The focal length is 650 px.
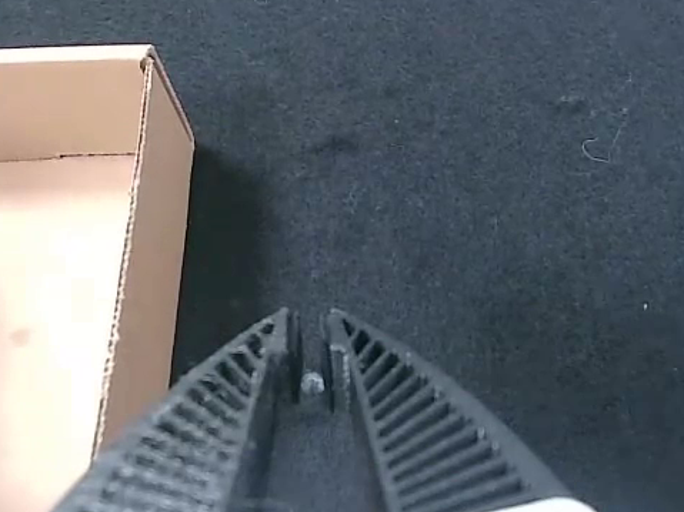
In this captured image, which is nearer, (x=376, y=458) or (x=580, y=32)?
(x=376, y=458)

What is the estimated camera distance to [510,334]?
20.6cm

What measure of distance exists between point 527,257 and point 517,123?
2.15 inches

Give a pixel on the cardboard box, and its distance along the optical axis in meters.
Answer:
(27,270), 0.228 meters

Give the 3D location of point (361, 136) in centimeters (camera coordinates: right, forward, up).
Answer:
(0.7, 24.1, 4.5)

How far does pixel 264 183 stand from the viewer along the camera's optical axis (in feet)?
0.776

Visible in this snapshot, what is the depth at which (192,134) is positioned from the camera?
24.3 centimetres

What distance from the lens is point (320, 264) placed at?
0.725ft

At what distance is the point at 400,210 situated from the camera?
8.95 inches

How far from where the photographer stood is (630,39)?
9.86 inches

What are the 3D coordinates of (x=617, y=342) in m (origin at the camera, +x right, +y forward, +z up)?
(0.086, 0.202, -0.027)

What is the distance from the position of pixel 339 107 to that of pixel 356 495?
13.9 cm

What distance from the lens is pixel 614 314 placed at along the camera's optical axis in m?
0.206

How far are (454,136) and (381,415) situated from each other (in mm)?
155

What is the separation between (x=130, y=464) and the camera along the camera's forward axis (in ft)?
0.310

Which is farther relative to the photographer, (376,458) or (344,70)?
(344,70)

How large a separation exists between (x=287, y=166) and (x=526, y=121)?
0.090 metres
